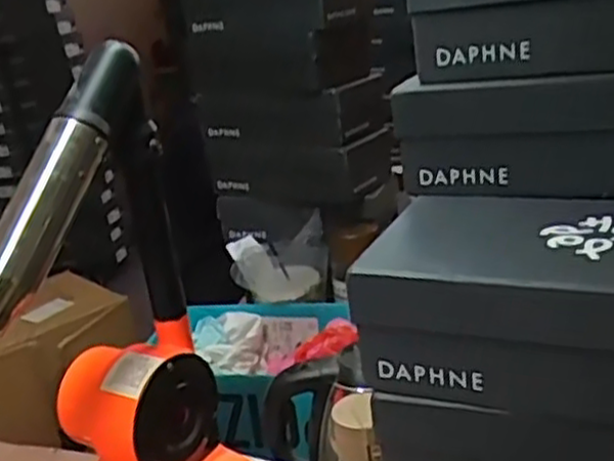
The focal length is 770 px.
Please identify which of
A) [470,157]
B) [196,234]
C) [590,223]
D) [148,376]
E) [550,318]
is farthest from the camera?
[196,234]

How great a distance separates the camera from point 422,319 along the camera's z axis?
503mm

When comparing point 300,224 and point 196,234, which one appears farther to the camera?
point 196,234

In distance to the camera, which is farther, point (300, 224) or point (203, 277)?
point (203, 277)

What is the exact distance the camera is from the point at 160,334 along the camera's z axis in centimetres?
79.0

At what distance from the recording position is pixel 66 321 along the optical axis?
174.2cm

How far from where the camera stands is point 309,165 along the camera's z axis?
126.0 cm

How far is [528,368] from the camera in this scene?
487 millimetres

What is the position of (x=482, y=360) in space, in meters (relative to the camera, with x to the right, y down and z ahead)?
(0.112, 0.083, 0.499)

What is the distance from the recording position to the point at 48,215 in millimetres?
628

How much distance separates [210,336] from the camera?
47.20 inches

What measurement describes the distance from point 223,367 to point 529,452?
712 mm

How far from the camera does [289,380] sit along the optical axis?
0.898 metres

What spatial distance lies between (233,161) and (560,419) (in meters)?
0.916

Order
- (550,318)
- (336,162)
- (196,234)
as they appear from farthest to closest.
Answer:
(196,234) > (336,162) > (550,318)

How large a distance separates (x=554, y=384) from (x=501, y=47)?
246 millimetres

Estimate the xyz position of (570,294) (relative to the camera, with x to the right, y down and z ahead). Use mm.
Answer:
(156, 38, 462)

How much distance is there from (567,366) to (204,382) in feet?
1.394

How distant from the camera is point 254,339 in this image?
1.222 meters

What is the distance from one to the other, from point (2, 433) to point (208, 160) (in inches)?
29.21

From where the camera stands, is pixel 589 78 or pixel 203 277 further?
pixel 203 277

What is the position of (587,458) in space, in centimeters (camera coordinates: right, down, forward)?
(17.7, 14.3, 49.3)

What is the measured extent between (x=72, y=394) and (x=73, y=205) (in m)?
0.236
